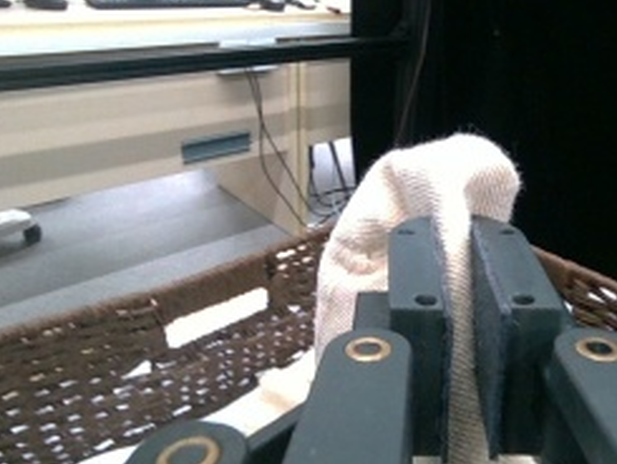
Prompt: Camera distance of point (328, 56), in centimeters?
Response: 144.1 cm

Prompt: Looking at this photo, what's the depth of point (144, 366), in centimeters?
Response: 37.9 cm

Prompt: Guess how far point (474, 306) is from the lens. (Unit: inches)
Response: 3.7 in

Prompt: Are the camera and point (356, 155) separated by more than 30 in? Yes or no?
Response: yes

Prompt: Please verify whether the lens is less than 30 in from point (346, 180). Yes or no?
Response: no

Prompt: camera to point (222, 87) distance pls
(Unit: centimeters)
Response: 158.4 cm

